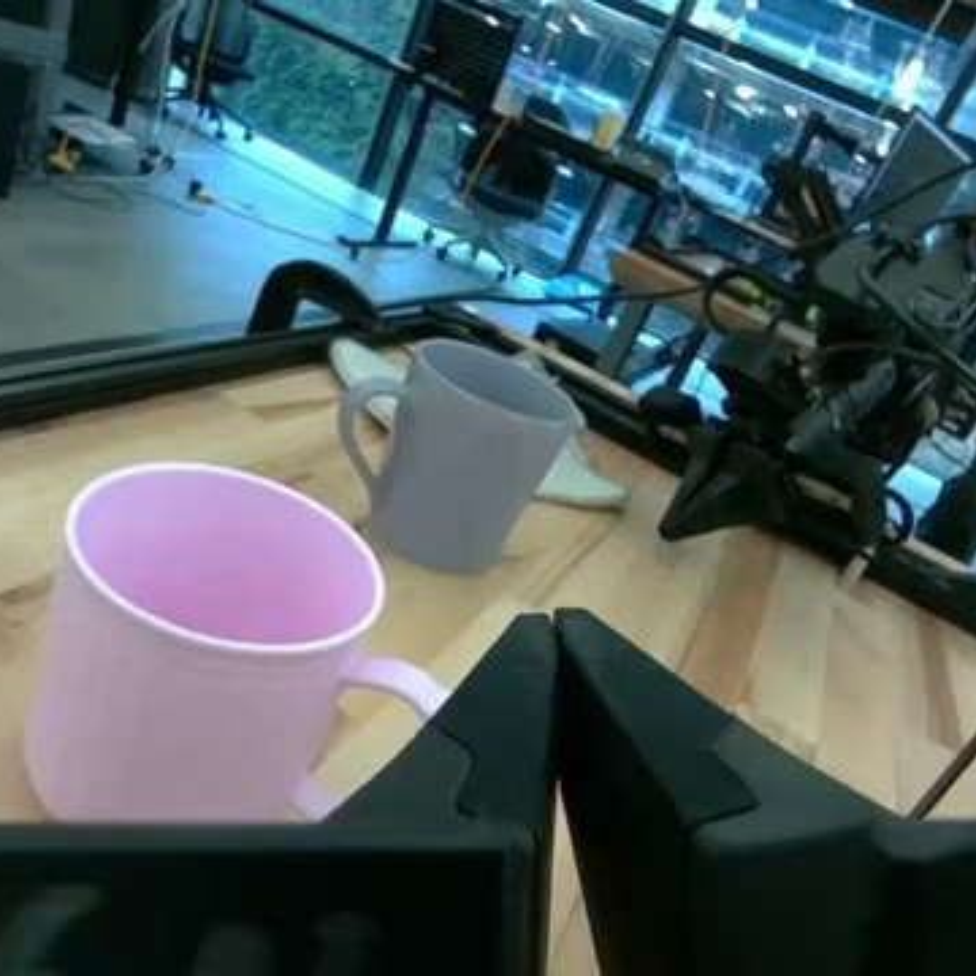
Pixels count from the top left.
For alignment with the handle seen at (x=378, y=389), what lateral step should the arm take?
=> Close to 5.5 centimetres to the left.
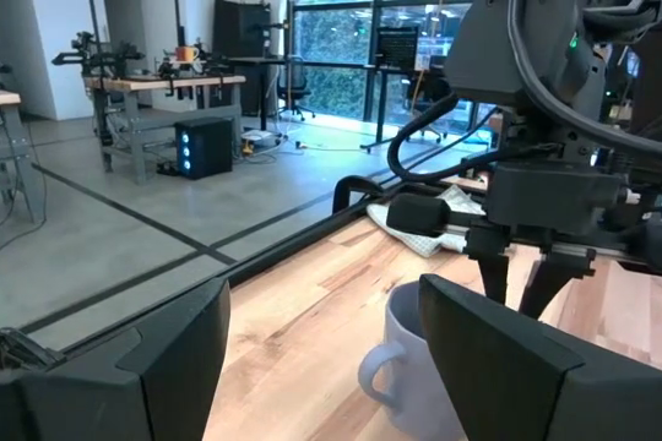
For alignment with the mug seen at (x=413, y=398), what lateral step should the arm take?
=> Close to 8.3 centimetres to the right.
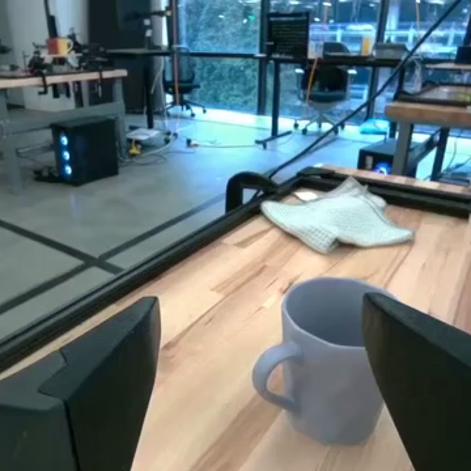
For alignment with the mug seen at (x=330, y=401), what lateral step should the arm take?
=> Close to 6.5 centimetres to the right.
